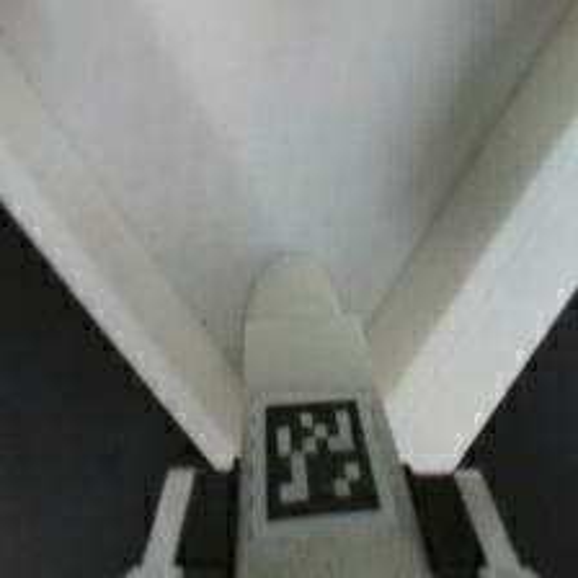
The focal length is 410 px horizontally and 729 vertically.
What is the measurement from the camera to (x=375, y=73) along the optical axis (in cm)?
12.5

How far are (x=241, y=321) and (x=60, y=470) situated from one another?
0.229 feet

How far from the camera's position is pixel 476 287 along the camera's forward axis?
11.5 centimetres

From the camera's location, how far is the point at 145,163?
0.397 ft

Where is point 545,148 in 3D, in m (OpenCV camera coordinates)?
(0.069, -0.021, 0.112)

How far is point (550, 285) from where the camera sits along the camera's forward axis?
0.118 meters

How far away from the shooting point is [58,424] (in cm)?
13.7

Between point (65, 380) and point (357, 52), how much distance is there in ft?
0.362

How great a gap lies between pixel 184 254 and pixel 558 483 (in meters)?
0.162

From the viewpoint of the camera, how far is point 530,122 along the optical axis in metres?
0.121

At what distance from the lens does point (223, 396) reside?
0.406 feet

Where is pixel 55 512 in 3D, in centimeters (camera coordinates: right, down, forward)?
(-8.4, 4.5, 14.4)

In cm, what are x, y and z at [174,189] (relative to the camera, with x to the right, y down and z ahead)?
(-3.6, -1.6, 12.4)

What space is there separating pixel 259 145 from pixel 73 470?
91 millimetres

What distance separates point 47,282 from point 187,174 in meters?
0.048

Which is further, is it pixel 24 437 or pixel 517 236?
pixel 24 437

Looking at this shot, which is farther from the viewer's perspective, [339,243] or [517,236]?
[339,243]

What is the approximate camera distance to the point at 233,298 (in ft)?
0.438

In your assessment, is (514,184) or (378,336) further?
(378,336)

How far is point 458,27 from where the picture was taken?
0.125m
